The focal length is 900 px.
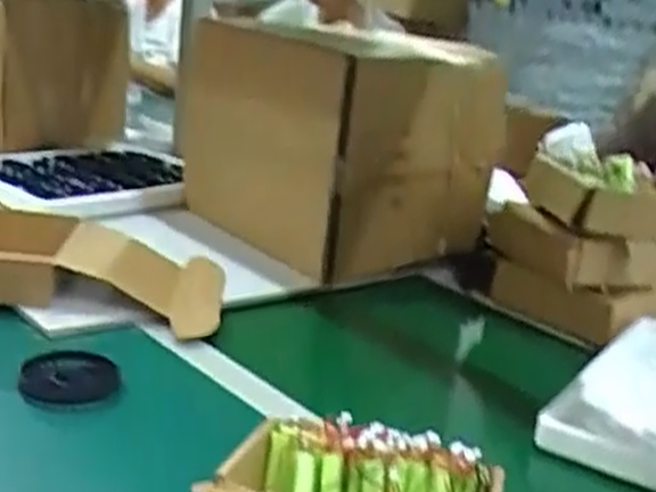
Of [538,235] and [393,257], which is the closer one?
[538,235]

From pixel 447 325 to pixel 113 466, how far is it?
544mm

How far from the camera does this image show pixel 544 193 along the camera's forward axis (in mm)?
1174

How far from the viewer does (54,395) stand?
73.7cm

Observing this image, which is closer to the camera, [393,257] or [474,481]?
[474,481]

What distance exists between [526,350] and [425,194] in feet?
0.74

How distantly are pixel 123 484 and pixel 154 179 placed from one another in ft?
2.19

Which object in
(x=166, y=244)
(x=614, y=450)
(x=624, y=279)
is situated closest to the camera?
(x=614, y=450)

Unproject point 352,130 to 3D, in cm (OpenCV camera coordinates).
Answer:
(2.7, -12.7, 99.7)

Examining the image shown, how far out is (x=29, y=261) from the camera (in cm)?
90.8

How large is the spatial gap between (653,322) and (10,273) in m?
0.70

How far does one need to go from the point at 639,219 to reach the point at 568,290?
10.8 cm

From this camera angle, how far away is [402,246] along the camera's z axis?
1162 millimetres

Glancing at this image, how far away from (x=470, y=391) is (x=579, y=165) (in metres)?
0.29

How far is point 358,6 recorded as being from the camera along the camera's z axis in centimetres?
210.1

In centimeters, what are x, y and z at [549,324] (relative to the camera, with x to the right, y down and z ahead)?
(26.5, 9.3, 109.0)

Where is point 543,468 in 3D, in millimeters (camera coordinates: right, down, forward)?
(187, 193, 790)

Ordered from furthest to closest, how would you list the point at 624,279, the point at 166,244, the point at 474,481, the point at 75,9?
the point at 75,9, the point at 166,244, the point at 624,279, the point at 474,481

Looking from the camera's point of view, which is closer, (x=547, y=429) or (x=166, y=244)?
(x=547, y=429)

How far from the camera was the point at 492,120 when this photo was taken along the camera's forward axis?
122.4 cm

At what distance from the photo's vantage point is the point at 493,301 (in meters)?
1.14

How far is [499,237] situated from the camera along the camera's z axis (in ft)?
3.64

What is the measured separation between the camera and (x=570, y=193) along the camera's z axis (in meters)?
1.16
